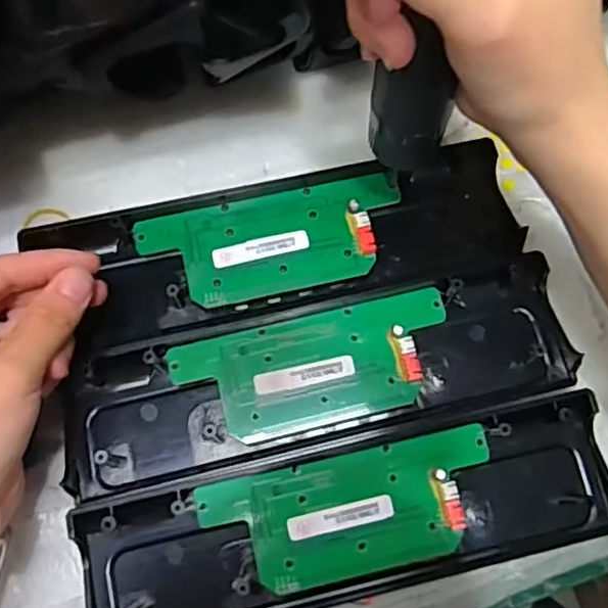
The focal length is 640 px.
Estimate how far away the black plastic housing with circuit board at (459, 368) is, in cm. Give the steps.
Opposite edges: (64, 443), (559, 321)
True size ≈ 25.0 cm
Size in the image = sqrt((559 - 64)^2 + (443 - 321)^2) = 510 px
Depth = focal length * true size / size in the image = 640 * 25.0 / 510 = 31.4 cm
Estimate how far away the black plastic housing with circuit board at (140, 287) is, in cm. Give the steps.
Opposite edges: (18, 246), (495, 150)
True size ≈ 25.2 cm
Size in the image = sqrt((495 - 18)^2 + (246 - 150)^2) = 487 px
Depth = focal length * true size / size in the image = 640 * 25.2 / 487 = 33.1 cm
